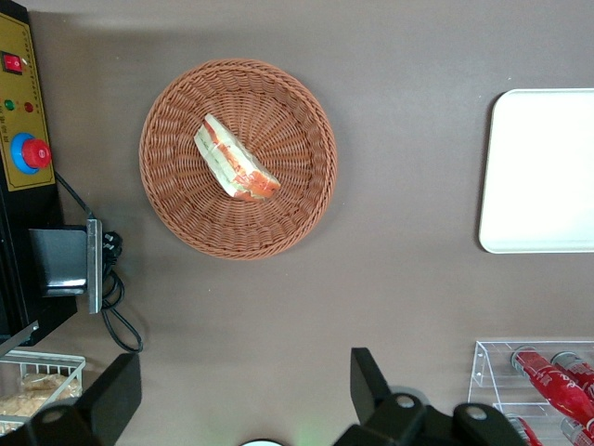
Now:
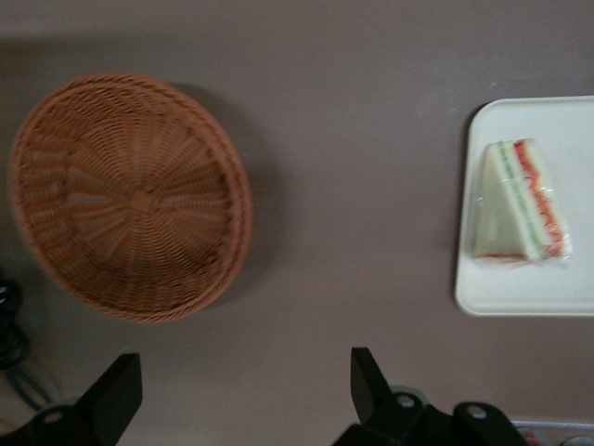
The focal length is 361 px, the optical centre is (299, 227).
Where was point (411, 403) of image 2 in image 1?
on the gripper
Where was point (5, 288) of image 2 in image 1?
[112, 237]
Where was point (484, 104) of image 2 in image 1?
[503, 93]
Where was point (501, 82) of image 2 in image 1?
[515, 76]
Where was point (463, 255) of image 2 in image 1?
[485, 206]
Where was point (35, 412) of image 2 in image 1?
[123, 351]
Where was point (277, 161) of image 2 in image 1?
[348, 132]
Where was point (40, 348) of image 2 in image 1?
[133, 293]
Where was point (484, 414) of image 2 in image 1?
on the gripper
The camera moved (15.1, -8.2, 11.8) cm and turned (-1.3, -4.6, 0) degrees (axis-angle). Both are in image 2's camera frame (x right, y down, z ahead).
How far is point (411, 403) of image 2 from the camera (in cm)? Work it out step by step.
Same point in image 1: it moves with the camera, so can't triangulate
Depth ≈ 10.5 cm
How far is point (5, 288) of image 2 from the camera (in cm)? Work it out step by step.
Same point in image 1: (112, 237)
Lens distortion: small
With the camera's turn undone = (112, 237) rotated by (1.3, 4.6, 0) degrees = (147, 229)
Disparity in x = 147 - 5 = 142 px
Pixels from centre = 147 - 299 = -152 px
Depth = (focal length * move right - pixels from centre * move ahead) / disparity = (361 * 15.1 - (-152) * 11.8) / 142 = (5451.1 - (-1793.6)) / 142 = 7244.7 / 142 = 51.0 cm
